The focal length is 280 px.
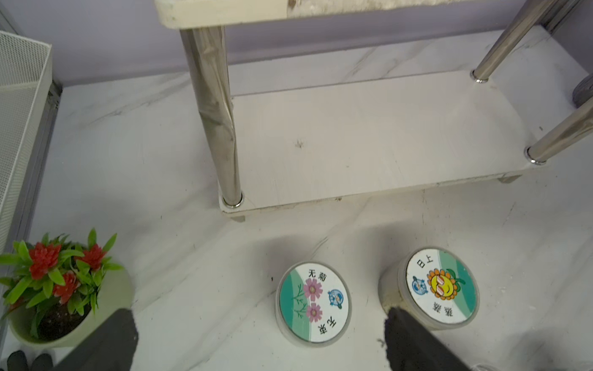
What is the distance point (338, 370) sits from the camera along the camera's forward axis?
0.381m

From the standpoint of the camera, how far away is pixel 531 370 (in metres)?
0.409

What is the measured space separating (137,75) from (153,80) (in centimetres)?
6.6

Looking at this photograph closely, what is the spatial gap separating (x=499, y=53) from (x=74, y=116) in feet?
2.503

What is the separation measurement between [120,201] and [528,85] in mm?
824

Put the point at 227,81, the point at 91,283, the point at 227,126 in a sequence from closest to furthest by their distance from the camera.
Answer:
the point at 227,81
the point at 227,126
the point at 91,283

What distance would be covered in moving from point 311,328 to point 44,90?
0.423 m

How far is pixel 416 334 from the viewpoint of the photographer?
0.290ft

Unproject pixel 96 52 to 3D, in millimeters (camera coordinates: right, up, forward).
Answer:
(-410, 255, 523)

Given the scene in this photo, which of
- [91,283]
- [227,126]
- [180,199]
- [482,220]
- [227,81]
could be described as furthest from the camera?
[482,220]

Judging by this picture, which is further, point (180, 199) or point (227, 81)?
point (180, 199)

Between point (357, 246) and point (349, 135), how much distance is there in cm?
16.2

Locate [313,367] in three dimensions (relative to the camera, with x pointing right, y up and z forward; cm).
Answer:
(1.8, -21.2, 37.9)

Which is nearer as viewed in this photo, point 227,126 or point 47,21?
point 227,126

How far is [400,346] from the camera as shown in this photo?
96 millimetres

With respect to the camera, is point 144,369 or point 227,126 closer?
point 227,126

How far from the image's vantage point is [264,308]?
1.312ft

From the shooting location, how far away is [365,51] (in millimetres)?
647

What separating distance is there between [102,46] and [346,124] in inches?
19.79

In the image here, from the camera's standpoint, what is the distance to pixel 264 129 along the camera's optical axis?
448 mm

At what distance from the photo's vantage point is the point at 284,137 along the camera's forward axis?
44.6cm

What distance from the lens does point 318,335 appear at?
1.033 ft

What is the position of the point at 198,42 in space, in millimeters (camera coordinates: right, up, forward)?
(-61, 83, 164)
